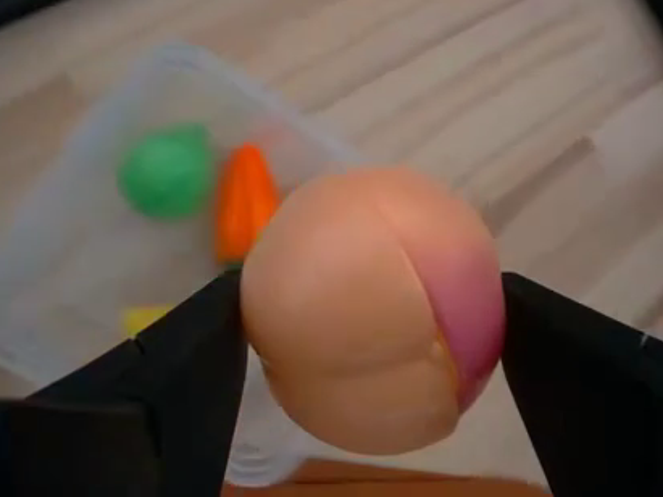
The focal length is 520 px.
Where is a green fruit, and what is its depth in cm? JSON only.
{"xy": [165, 175], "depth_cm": 26.1}
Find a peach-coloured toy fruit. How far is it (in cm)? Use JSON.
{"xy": [373, 296], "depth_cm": 8.2}
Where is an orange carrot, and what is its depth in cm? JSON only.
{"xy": [247, 199], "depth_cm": 27.8}
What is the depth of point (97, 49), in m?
0.306
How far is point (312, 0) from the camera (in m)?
0.346
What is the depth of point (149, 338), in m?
0.075
